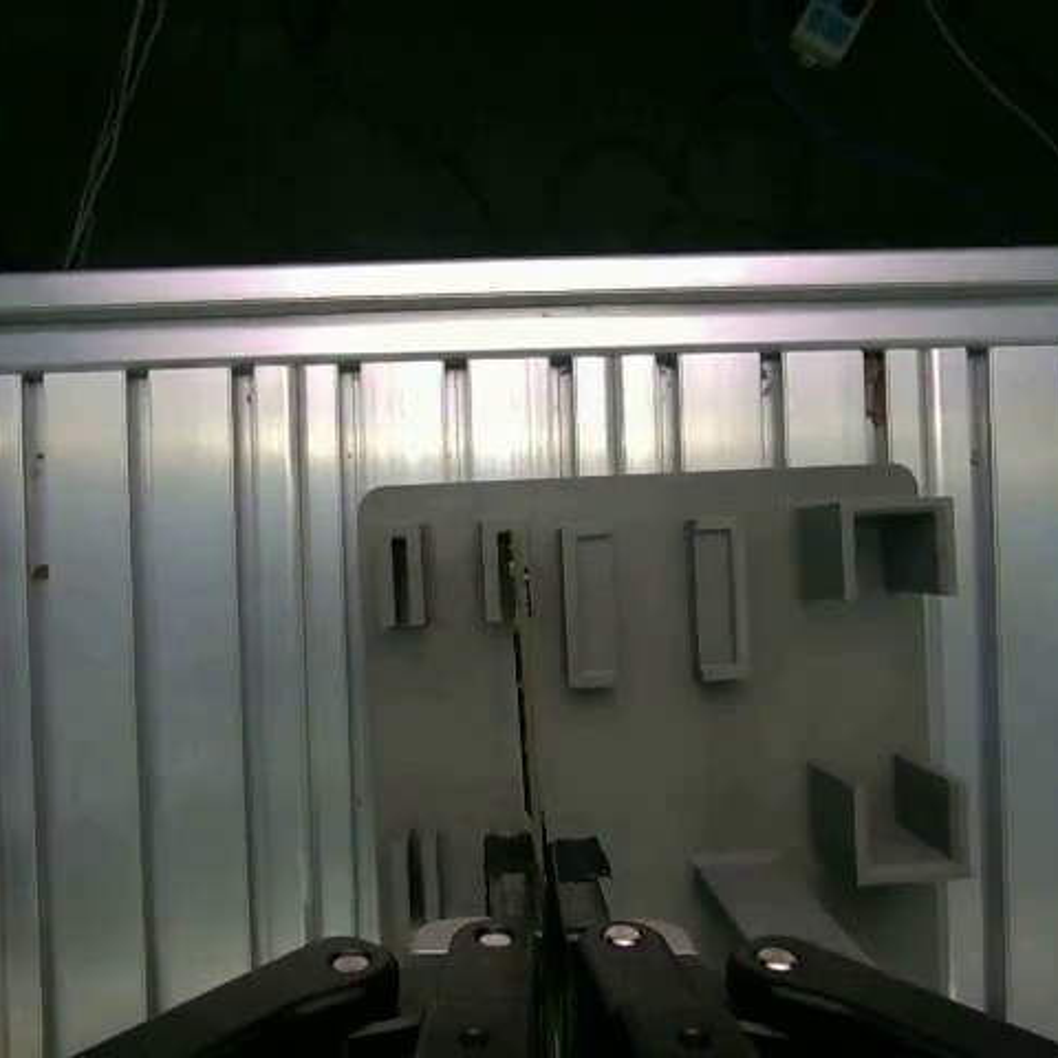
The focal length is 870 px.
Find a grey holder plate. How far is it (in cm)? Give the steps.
Pixel: (726, 715)
Opposite edges: (372, 746), (927, 721)
Apparent size = √((927 - 372)² + (746 - 721)²) = 556 px
Real size ≈ 20.7 cm
Distance = focal length · real size / apparent size = 870 · 20.7 / 556 = 32.4 cm
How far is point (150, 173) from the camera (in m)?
1.15
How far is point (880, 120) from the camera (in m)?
1.15
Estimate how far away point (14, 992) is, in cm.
32.7
